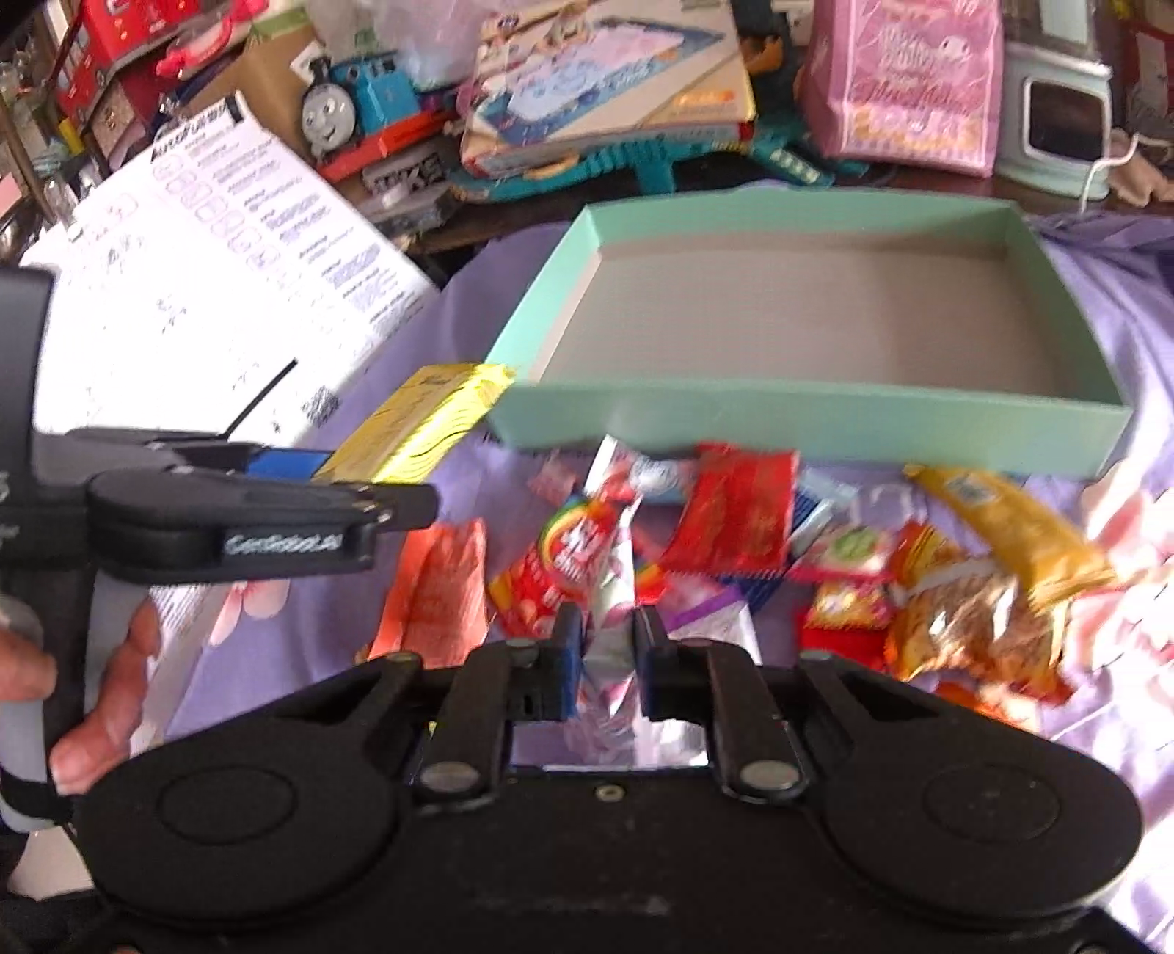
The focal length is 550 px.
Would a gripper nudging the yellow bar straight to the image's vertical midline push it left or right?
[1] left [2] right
[1]
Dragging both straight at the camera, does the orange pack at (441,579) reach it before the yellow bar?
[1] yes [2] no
[2]
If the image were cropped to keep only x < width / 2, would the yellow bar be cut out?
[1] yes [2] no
[1]
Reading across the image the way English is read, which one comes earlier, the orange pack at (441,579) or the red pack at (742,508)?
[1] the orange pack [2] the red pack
[1]
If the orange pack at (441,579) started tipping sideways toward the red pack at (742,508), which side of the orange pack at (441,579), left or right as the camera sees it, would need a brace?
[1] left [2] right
[2]
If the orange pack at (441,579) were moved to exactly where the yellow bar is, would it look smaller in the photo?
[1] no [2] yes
[1]
